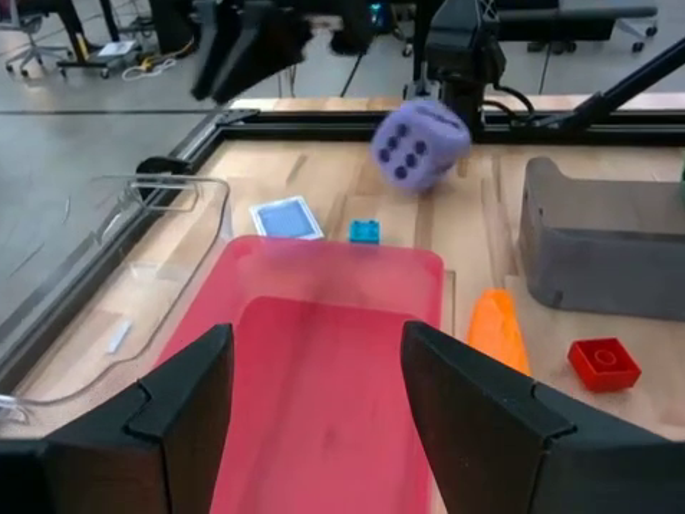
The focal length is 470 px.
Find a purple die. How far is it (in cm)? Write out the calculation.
Pixel: (422, 139)
Edge pixels: (384, 176), (450, 110)
Size in pixels = sqrt((450 - 384)^2 + (176 - 110)^2) = 93 px
Actual size: about 10.2 cm
Depth = focal length * actual size / size in pixels = 470 * 10.2 / 93 = 51.5 cm
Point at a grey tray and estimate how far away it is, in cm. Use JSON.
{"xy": [623, 256], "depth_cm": 34.8}
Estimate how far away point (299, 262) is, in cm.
42.0
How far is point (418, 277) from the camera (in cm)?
38.8
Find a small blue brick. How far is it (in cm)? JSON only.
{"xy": [365, 227], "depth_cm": 49.0}
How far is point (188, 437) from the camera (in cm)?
7.0
